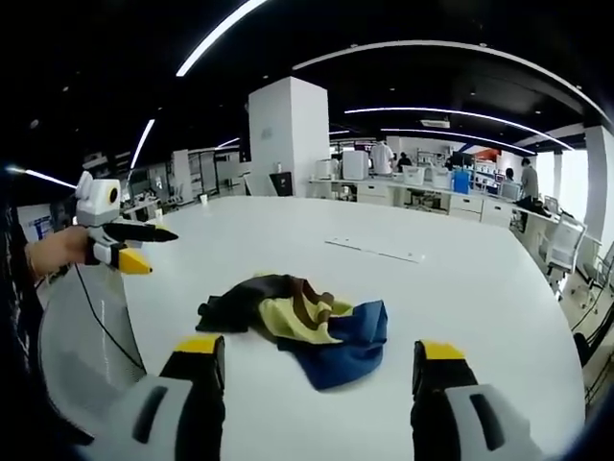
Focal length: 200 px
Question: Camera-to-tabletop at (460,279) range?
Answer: 0.39 metres

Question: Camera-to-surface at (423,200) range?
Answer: 4.04 metres

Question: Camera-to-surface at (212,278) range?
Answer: 0.45 metres

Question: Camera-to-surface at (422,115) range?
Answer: 4.39 metres

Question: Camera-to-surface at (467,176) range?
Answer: 1.74 metres

